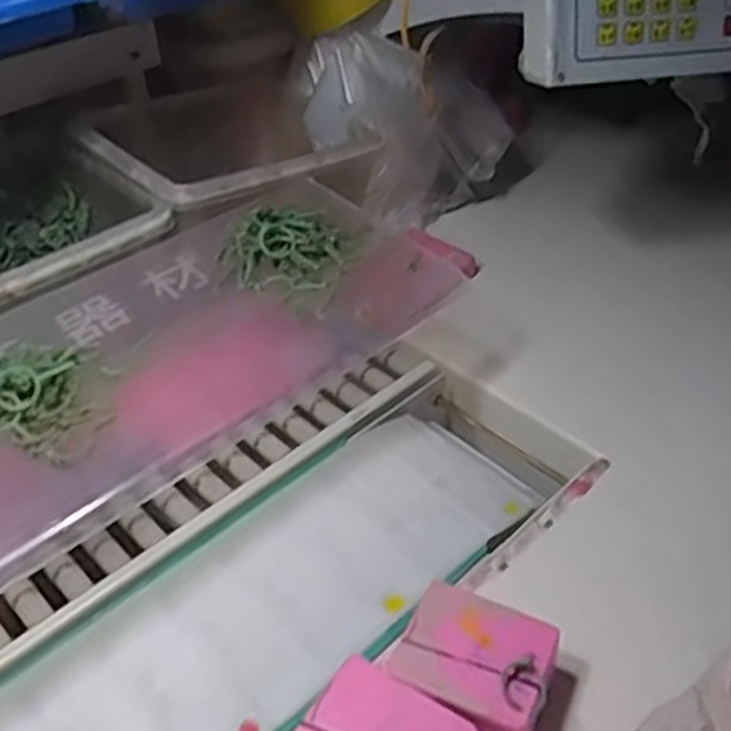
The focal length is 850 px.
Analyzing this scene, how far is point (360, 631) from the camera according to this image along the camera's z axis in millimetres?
454

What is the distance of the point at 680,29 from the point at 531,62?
9.6 centimetres

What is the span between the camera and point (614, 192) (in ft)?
2.818

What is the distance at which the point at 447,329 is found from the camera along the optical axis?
2.102 feet

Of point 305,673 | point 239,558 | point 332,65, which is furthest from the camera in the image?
point 332,65

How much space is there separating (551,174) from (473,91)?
159 millimetres

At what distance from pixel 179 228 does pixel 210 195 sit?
0.032m

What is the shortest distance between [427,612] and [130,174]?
35.5cm

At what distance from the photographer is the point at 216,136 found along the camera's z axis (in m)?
0.767

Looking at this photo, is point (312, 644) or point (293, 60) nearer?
point (312, 644)

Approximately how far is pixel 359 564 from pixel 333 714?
4.00 inches

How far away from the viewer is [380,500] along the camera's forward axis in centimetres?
51.1

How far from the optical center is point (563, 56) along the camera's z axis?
50.2 cm

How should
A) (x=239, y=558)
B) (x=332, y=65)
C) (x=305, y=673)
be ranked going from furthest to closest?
1. (x=332, y=65)
2. (x=239, y=558)
3. (x=305, y=673)

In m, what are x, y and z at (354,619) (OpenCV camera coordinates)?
(-0.005, 0.131, 0.457)

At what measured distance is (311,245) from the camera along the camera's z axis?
1.725ft

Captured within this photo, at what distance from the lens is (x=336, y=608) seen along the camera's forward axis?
46.1cm

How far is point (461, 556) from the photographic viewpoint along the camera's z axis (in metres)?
0.483

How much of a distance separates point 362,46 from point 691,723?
0.534m

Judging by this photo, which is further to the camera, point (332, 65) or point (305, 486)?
point (332, 65)

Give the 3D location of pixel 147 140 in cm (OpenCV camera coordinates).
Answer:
(-19.4, -20.1, 74.9)

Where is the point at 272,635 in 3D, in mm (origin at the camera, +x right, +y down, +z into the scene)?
(-47, 137, 452)

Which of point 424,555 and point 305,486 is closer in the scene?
point 424,555
